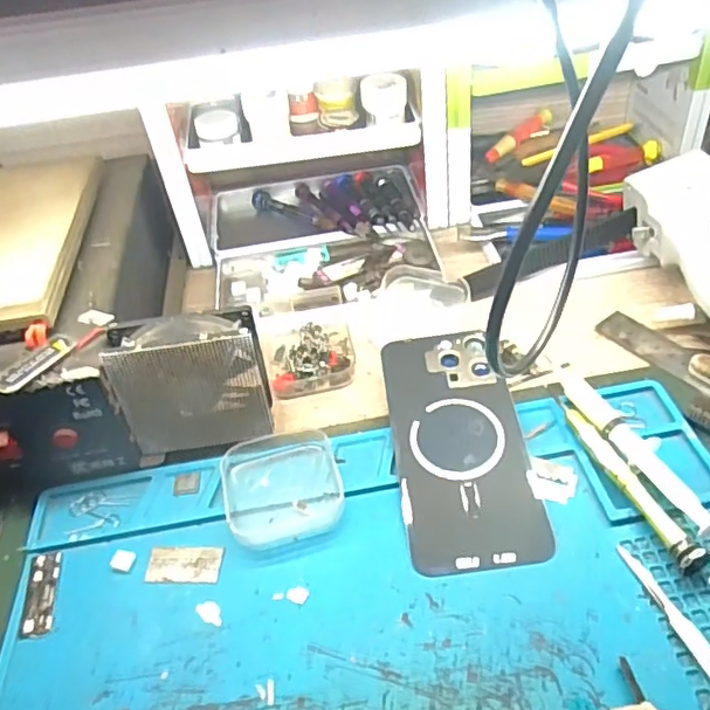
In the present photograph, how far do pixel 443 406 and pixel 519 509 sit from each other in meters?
0.076

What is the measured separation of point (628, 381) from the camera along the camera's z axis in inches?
16.01

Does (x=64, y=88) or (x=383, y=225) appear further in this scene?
(x=383, y=225)

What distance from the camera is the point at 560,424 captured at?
381 mm

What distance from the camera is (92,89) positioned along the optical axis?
418mm

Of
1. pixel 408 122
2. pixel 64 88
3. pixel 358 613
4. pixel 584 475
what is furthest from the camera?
pixel 408 122

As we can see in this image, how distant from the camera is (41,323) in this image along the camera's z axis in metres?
0.351

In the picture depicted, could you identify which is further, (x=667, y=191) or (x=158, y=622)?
(x=667, y=191)

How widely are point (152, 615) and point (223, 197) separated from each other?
1.305 feet

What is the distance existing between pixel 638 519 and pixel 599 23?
351mm

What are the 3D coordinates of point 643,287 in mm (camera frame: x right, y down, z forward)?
(216, -51, 479)

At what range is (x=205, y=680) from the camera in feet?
1.000

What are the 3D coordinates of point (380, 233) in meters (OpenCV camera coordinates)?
(0.021, -0.101, 0.535)

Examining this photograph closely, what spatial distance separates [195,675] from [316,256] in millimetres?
325

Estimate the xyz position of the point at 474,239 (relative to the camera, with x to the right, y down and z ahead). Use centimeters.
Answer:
(9.5, -9.2, 51.1)

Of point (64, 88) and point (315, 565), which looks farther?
point (64, 88)

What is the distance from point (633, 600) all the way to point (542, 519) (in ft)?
0.184

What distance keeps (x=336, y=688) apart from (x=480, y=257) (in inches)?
13.47

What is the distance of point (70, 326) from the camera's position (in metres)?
0.365

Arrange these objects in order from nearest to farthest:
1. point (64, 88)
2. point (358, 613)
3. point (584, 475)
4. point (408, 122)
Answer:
point (358, 613), point (584, 475), point (64, 88), point (408, 122)

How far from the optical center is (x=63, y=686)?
0.309 m

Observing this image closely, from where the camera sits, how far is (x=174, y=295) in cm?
51.7

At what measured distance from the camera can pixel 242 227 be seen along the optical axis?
0.594m
